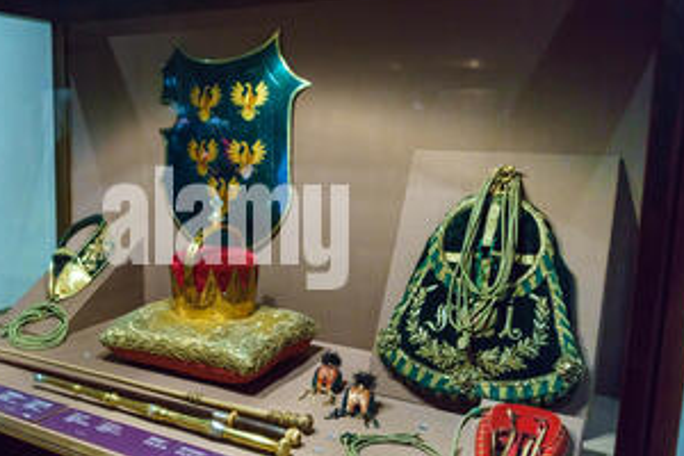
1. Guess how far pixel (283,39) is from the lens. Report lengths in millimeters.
Somewhere near 2238 millimeters.
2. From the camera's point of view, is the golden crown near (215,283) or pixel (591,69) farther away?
The golden crown near (215,283), I'd say.
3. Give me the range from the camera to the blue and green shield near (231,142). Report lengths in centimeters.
About 235.8 centimeters.
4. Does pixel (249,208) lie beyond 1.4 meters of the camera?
yes
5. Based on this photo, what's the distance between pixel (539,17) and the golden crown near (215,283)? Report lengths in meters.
Roughly 0.924 meters.
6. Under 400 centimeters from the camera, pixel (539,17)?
yes
